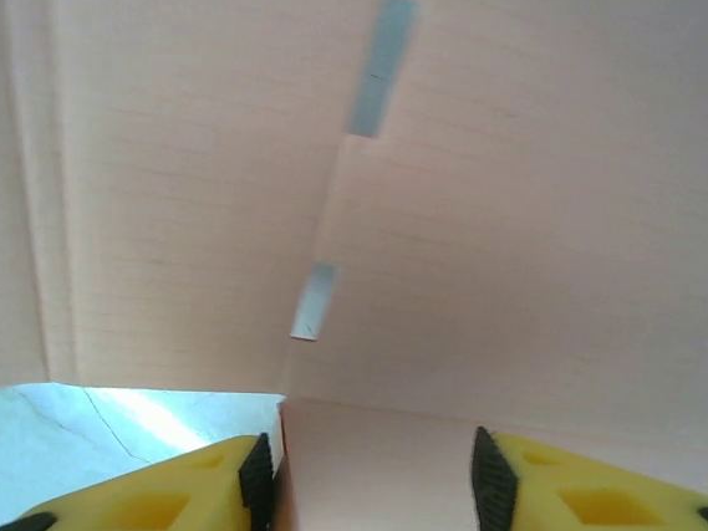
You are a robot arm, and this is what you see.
Q1. Please tell me the depth of point (x=156, y=364) as seen from the camera. Report lengths in centimeters. Round it. Reply in plain English.
A1. From where the picture was taken, point (x=156, y=364) is about 15 centimetres away.

Q2. What distance separates point (x=171, y=92) from the camera? Report lengths in centimeters. Round it. Reply in plain English.
A2. From where the picture was taken, point (x=171, y=92) is about 15 centimetres away.

Q3. Depth reading at point (x=344, y=182)? Report lengths in centimeters. Round it. Reply in plain English.
A3. From where the picture was taken, point (x=344, y=182) is about 15 centimetres away.

Q4. What's the z-distance of point (x=354, y=367) from the camera? Report lengths in centimeters. Round it. Reply in plain English.
A4. The image puts point (x=354, y=367) at a depth of 15 centimetres.

